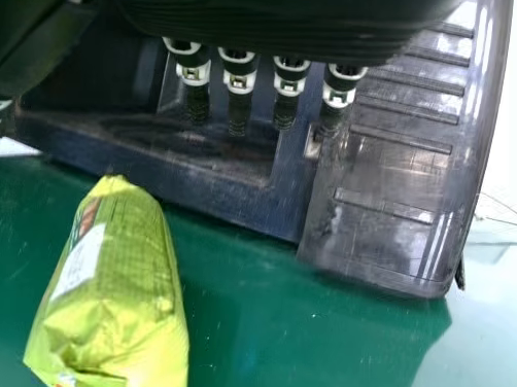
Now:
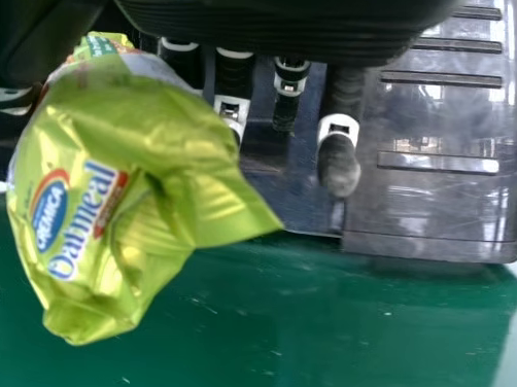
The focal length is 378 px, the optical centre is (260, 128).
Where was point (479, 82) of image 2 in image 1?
[432, 146]
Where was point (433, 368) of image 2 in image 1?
[325, 363]
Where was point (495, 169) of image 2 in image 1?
[431, 220]
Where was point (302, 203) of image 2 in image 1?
[275, 212]
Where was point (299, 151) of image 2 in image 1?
[279, 171]
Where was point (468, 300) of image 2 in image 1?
[383, 320]
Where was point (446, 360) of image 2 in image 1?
[338, 360]
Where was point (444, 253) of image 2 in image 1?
[376, 278]
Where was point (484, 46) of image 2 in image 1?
[443, 117]
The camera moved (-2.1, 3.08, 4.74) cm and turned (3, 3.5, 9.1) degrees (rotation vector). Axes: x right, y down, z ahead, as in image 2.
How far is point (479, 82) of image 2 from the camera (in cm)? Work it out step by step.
Same point in image 1: (432, 146)
Lens distortion: too large to triangulate
Depth ≈ 17.6 cm
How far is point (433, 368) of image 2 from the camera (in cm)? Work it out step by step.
Same point in image 1: (325, 363)
Lens distortion: too large to triangulate
Depth ≈ 10.7 cm
